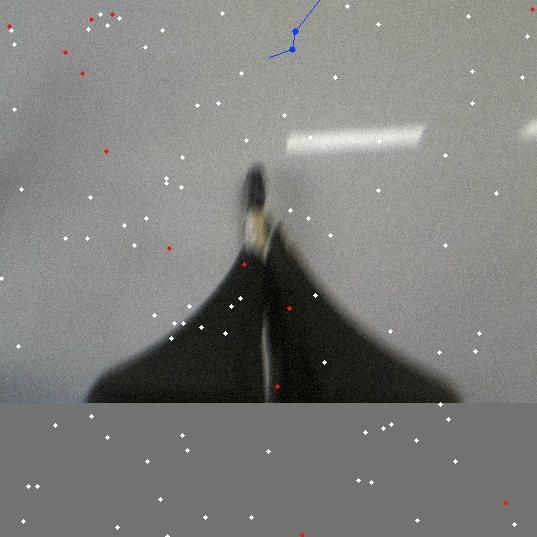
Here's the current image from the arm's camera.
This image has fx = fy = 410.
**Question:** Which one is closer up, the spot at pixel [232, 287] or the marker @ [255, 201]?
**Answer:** the spot at pixel [232, 287]

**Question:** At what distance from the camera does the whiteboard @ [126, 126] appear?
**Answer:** roughly 39.3 centimeters

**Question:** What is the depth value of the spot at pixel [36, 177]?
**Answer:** roughly 39.4 centimeters

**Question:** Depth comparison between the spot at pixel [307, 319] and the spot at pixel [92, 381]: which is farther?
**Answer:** the spot at pixel [92, 381]

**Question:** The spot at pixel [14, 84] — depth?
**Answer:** roughly 38.9 centimeters

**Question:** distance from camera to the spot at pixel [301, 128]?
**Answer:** roughly 39.7 centimeters

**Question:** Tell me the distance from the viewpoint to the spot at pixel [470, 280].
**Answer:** roughly 40.8 centimeters

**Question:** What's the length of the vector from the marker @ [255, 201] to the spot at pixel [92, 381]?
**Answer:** roughly 24.3 centimeters

